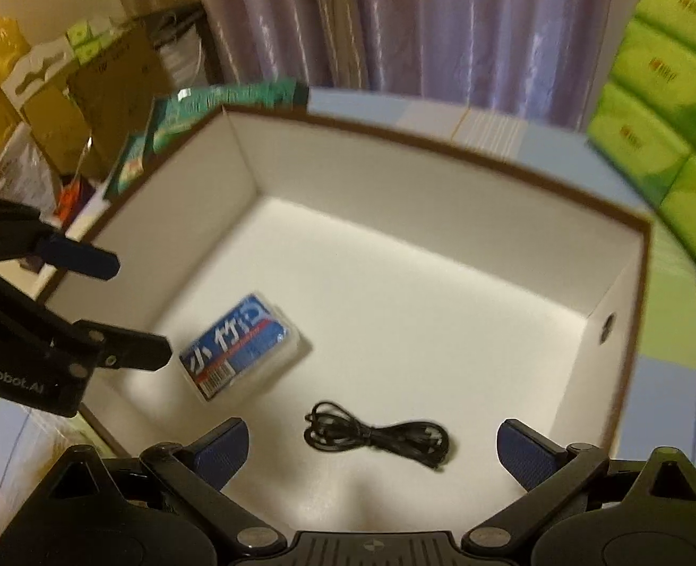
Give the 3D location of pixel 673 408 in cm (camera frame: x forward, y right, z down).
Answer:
(22.0, 25.3, 9.0)

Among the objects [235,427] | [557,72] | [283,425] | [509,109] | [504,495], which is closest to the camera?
[235,427]

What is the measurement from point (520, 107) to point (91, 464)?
1.453 m

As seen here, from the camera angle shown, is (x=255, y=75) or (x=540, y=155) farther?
(x=255, y=75)

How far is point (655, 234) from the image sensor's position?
0.312m

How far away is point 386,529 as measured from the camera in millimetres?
216

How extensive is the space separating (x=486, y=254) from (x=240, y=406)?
0.717ft

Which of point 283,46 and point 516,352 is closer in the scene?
point 516,352

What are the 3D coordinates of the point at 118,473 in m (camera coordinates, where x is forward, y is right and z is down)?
(0.073, -0.055, 0.042)

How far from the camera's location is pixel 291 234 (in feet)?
1.206

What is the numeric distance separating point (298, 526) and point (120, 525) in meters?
0.210

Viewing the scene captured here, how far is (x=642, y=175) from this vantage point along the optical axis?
31.9 centimetres

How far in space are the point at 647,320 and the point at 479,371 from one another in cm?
16.4

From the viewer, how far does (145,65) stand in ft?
3.371

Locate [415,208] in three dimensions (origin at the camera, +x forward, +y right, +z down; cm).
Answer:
(29.5, 5.0, -5.7)

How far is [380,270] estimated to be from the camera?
1.077 feet

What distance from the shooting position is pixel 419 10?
1072mm

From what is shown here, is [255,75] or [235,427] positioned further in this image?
[255,75]

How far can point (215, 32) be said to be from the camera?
1277 mm

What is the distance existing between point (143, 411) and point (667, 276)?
484 mm

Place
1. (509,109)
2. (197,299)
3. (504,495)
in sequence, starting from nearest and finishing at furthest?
(504,495), (197,299), (509,109)

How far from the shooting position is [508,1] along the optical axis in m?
0.897

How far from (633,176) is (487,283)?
0.227 m
